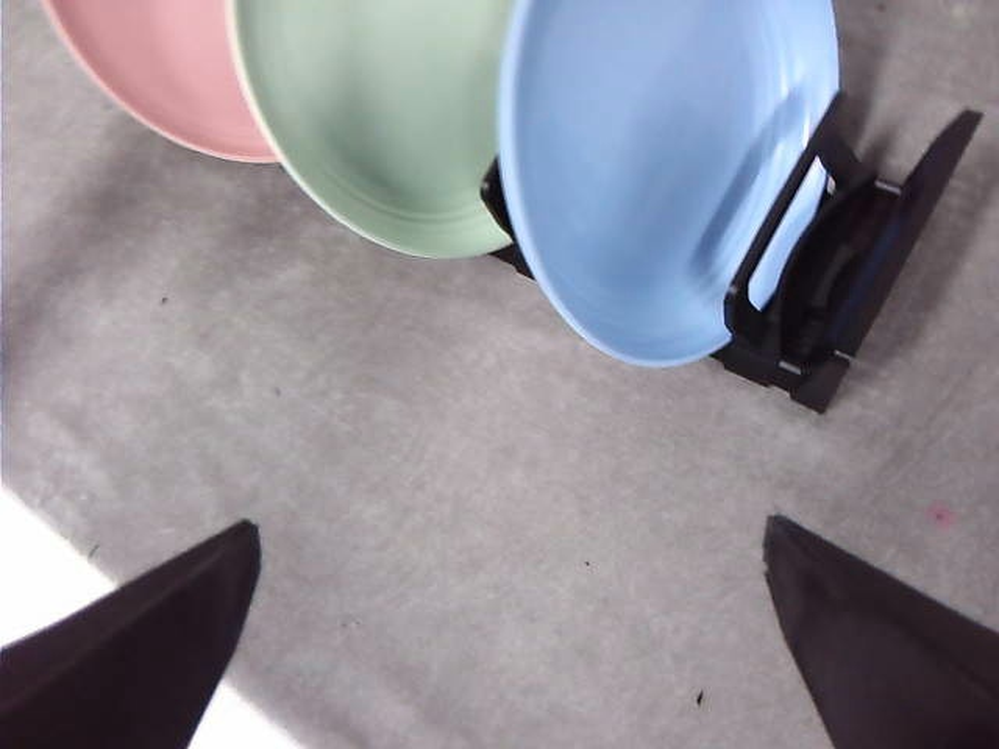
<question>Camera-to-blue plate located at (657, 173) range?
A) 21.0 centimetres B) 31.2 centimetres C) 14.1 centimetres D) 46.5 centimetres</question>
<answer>B) 31.2 centimetres</answer>
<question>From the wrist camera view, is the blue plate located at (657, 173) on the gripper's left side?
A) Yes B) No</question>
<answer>B) No</answer>
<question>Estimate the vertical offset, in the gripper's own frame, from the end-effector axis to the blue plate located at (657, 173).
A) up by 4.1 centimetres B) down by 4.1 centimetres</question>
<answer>A) up by 4.1 centimetres</answer>
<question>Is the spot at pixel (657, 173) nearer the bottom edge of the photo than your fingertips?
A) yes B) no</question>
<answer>B) no</answer>
